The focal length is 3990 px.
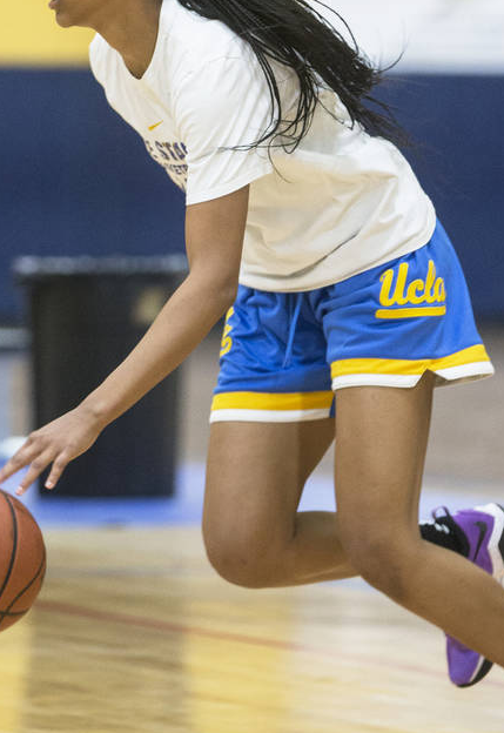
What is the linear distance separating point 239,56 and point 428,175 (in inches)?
775

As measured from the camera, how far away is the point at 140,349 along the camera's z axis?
274 inches

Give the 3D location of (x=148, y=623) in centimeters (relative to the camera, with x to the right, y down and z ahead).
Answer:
(-29, 72, 1116)

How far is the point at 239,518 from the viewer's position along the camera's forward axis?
7757mm

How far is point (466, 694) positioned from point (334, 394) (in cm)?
187

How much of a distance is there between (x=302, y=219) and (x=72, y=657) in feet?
9.40

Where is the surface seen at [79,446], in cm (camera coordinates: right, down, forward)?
(-29, 13, 664)

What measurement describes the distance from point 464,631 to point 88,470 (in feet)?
26.8

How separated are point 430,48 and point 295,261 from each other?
26.2 meters

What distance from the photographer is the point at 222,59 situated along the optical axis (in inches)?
279

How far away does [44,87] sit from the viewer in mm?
30238

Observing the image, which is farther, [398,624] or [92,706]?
[398,624]

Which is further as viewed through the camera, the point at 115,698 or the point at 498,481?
the point at 498,481

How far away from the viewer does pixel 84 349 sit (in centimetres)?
1553

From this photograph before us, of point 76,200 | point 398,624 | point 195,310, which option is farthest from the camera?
point 76,200

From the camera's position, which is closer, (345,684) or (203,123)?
(203,123)

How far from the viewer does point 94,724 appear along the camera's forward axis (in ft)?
28.9

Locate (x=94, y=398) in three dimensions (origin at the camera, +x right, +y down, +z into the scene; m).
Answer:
(-0.27, 0.06, 6.85)

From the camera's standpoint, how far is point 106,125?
30.3m

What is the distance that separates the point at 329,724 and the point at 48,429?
2335 millimetres

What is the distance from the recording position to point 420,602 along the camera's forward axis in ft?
24.7

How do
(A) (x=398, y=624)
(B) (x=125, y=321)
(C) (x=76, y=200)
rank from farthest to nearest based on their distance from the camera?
(C) (x=76, y=200)
(B) (x=125, y=321)
(A) (x=398, y=624)

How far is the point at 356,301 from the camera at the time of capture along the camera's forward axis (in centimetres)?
758
